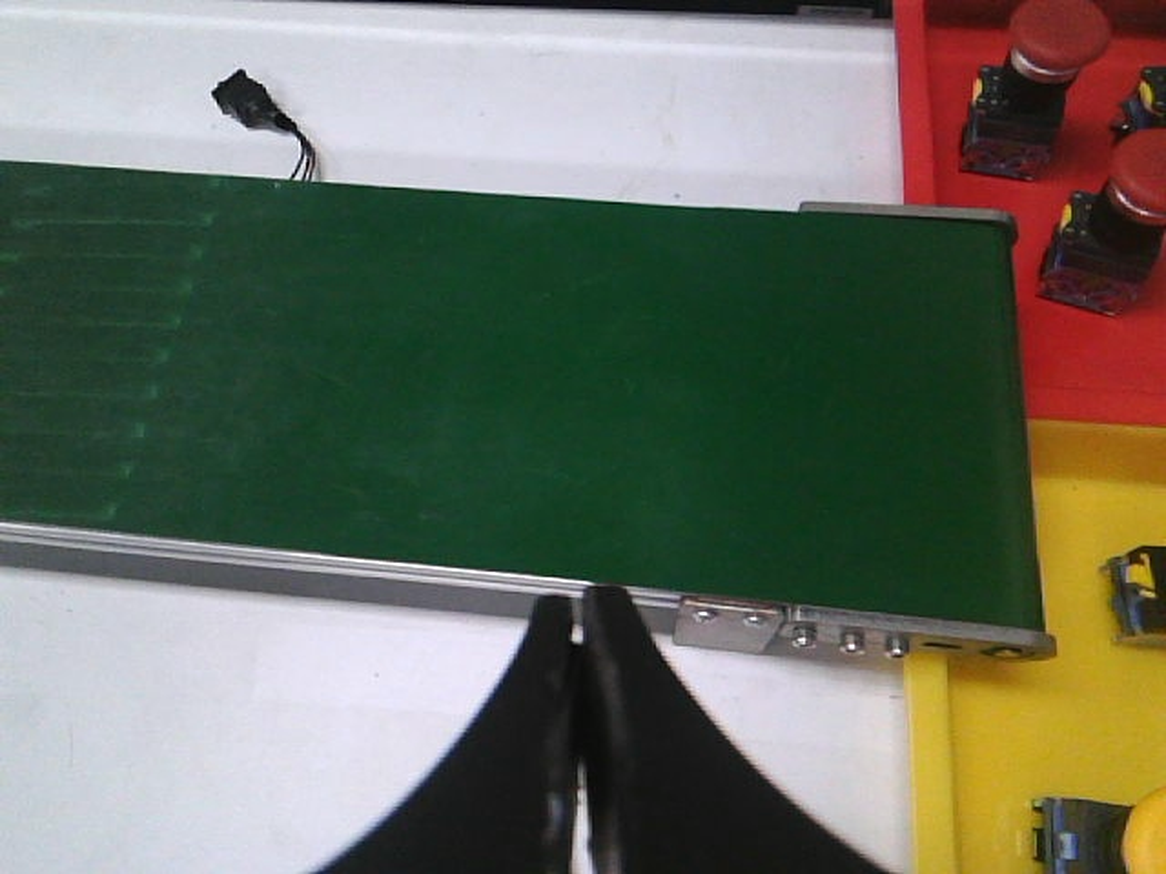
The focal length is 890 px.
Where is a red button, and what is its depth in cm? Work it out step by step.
Pixel: (1059, 35)
Opposite edges: (1012, 36), (1108, 36)
Apparent size = 1108 - 1012 = 96 px
Actual size ≈ 3.6 cm
Distance = focal length · actual size / apparent size = 890 · 3.6 / 96 = 33.4 cm
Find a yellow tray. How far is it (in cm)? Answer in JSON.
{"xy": [1006, 736], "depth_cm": 32.2}
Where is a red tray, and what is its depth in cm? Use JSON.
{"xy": [1095, 368], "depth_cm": 37.8}
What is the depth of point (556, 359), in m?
0.32
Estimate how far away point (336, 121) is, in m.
0.46
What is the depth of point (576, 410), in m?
0.31
